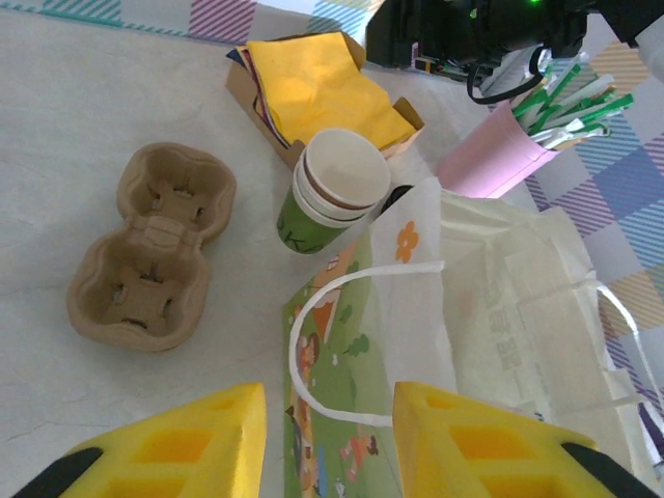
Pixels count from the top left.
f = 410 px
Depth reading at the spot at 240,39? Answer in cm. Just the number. 62
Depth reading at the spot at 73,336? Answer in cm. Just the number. 36
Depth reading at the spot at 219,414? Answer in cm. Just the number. 7
